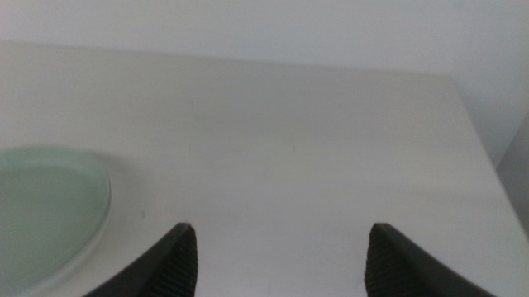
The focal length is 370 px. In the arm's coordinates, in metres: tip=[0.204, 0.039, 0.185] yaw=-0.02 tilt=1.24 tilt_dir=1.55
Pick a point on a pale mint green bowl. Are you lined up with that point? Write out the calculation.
Pale mint green bowl: at (45, 209)
Spot straight below the gripper: below the image
Offset right in the image ≈ -0.222 m
Offset up in the image ≈ 0.173 m
Image right, in the arm's axes = (cos(yaw), sin(yaw)) = (cos(-0.02), sin(-0.02)) = (1.000, -0.020)
Image up, in the arm's axes = (-sin(yaw), cos(yaw)) = (0.020, 1.000)
Move = offset right × image right + offset up × image up = -0.222 × (1.000, -0.020) + 0.173 × (0.020, 1.000) = (-0.219, 0.177) m
Target = tip + move = (0.204, 0.039) + (-0.219, 0.177) = (-0.015, 0.216) m
Distance to move = √((-0.219)² + 0.177²) = 0.282 m
Lined up (within 0.02 m)? 0.282 ≥ 0.02, so no
